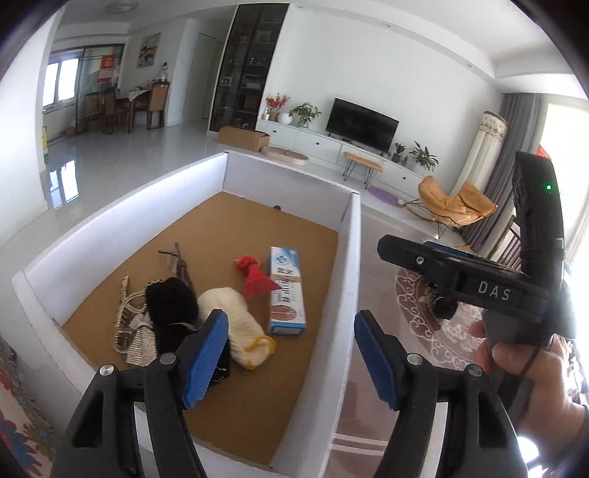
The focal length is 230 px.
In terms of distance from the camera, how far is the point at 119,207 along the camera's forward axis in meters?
0.239

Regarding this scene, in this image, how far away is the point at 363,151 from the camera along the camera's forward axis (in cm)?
253.1

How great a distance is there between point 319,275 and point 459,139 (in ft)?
10.673

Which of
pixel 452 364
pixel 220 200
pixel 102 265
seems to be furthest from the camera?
pixel 220 200

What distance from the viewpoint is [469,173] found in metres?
2.065

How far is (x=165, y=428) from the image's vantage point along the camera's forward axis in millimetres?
44

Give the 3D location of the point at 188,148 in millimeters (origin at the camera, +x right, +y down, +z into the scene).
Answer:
(-1266, -1350, 2429)

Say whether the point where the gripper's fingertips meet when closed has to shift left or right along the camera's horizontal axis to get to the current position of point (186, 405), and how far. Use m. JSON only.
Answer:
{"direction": "left", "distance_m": 0.035}

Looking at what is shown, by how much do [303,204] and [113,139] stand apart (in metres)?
3.847

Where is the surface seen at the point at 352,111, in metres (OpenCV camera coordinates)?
(0.822, -1.869, 2.434)

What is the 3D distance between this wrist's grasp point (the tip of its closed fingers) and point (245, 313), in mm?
122

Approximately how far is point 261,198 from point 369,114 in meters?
2.752

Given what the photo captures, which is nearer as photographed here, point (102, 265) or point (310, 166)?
point (102, 265)

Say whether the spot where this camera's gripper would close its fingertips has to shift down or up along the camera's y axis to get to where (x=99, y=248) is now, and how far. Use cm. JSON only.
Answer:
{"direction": "up", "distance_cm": 4.4}

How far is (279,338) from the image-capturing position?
264 mm

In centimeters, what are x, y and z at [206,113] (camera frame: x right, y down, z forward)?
(-169.2, -293.7, 378.4)

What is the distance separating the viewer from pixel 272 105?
8.771 feet

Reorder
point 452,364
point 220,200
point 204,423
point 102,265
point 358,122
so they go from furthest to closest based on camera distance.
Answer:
point 358,122
point 220,200
point 452,364
point 102,265
point 204,423

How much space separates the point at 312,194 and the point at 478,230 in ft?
9.077

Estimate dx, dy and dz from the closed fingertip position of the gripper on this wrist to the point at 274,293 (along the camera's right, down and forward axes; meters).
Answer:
(-0.018, 0.013, 0.150)

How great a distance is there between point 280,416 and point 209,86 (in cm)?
505.0

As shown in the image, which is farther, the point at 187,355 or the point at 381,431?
the point at 381,431

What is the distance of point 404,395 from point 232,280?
28.8 centimetres

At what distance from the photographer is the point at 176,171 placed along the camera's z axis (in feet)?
1.107

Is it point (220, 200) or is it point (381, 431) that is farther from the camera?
point (220, 200)

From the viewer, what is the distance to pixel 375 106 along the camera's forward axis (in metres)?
2.325

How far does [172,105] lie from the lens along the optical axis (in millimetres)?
3033
